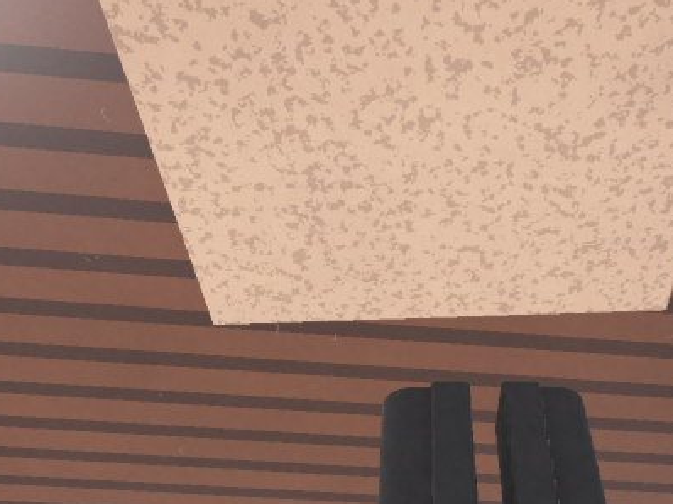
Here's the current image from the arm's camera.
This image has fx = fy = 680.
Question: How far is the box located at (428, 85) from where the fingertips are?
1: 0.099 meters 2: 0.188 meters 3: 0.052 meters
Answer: 1

